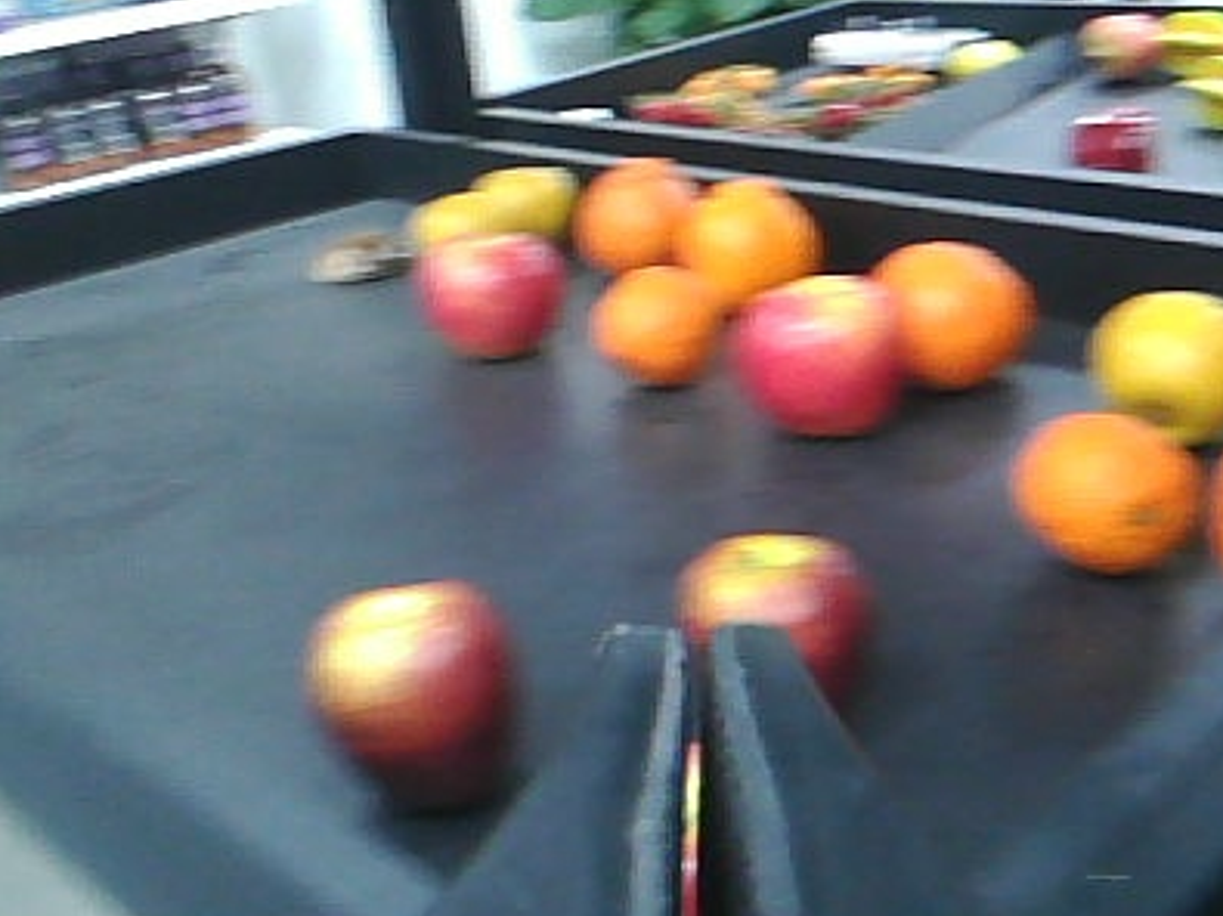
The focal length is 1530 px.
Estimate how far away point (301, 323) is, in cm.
118.4
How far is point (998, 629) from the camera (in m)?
0.670
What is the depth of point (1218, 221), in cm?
105.1
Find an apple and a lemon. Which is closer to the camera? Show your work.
Apple: at (404, 660), depth ≈ 54.7 cm
Lemon: at (1181, 360), depth ≈ 79.8 cm
Comparison: 54.7 < 79.8
Closer: apple
